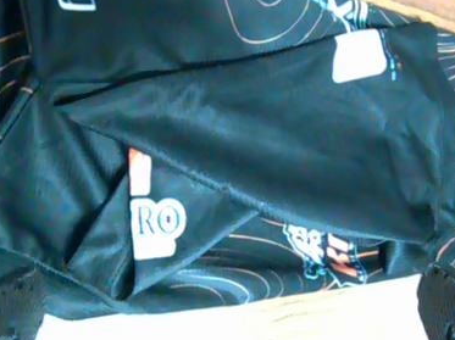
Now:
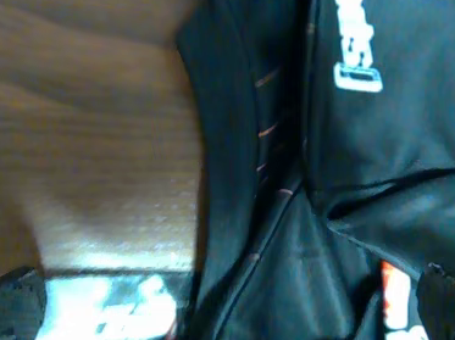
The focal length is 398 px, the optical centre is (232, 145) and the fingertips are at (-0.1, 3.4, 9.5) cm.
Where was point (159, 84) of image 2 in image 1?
out of view
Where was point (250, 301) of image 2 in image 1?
out of view
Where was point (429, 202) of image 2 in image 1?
[157, 96]
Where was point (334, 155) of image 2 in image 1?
[57, 56]
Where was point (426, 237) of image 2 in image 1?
[163, 124]
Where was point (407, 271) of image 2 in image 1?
[148, 152]
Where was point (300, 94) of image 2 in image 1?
[20, 11]
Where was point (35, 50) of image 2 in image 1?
out of view
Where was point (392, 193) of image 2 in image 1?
[117, 87]
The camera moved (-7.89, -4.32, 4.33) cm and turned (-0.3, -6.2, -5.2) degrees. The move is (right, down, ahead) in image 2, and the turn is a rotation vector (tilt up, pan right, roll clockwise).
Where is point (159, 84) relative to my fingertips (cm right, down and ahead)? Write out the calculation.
Same point in image 1: out of view, so can't triangulate
Estimated depth ~ 10.9 cm
Right of the camera = (x - centre x) * depth / focal length = (159 - 232) * 10.9 / 398 = -2.0 cm
Down from the camera = (y - centre y) * depth / focal length = (84 - 145) * 10.9 / 398 = -1.7 cm
From the fingertips = (right, down, depth) - fingertips = (-2.0, -1.7, 10.9) - (-0.1, 3.4, 9.5) = (-1.9, -5.1, 1.4) cm
If I closed now, would that point be between the fingertips? no
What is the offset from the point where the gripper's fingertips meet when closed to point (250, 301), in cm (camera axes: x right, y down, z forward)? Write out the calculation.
Same point in image 1: out of view, so can't triangulate
Estimated depth ~ 11.9 cm
Right of the camera = (x - centre x) * depth / focal length = (250 - 232) * 11.9 / 398 = 0.5 cm
Down from the camera = (y - centre y) * depth / focal length = (301 - 145) * 11.9 / 398 = 4.7 cm
From the fingertips = (right, down, depth) - fingertips = (0.5, 4.7, 11.9) - (-0.1, 3.4, 9.5) = (0.6, 1.3, 2.4) cm
If I closed now, would that point be between the fingertips? no
